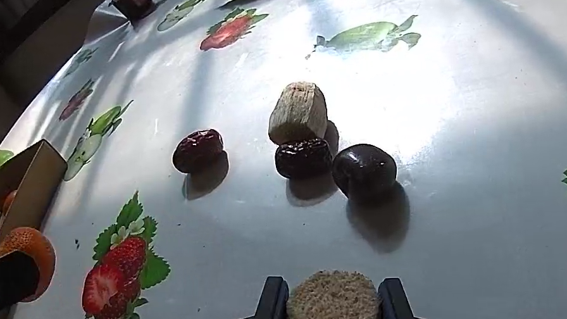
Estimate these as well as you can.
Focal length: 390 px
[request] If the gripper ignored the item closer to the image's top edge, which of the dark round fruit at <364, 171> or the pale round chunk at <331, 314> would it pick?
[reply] the pale round chunk
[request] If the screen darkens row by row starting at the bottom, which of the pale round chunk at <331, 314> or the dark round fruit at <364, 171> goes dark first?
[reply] the pale round chunk
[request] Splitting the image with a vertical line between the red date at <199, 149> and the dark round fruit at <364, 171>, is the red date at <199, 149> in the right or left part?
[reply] left
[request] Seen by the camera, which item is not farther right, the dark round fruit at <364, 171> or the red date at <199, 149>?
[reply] the red date
